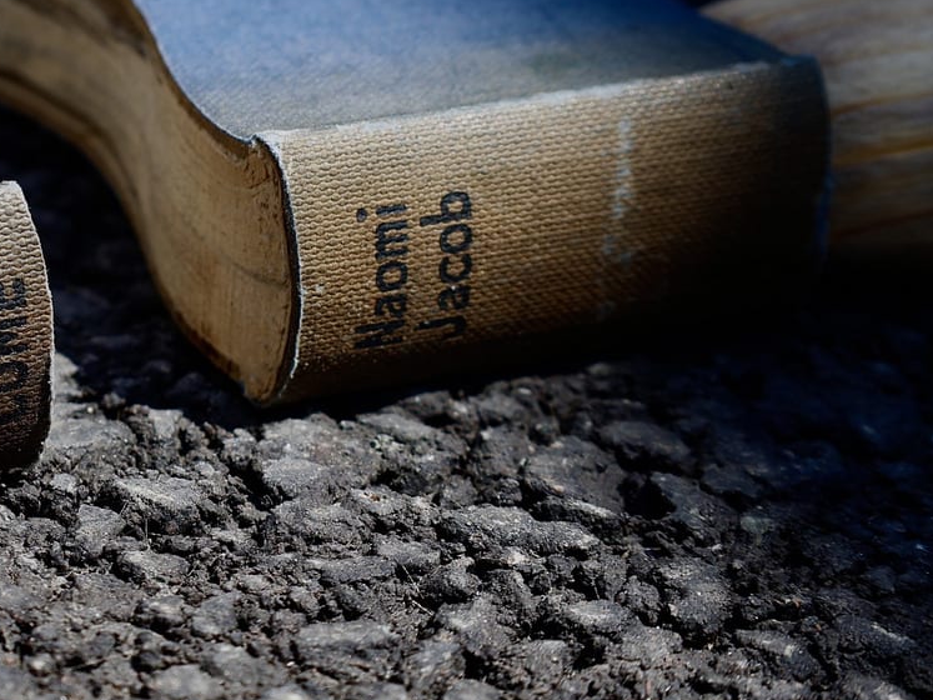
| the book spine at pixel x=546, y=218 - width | 3.3 cm. |
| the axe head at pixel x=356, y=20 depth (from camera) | 48.4 cm. |
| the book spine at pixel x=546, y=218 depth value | 46.2 cm. |
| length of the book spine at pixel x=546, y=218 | 7.3 cm. |
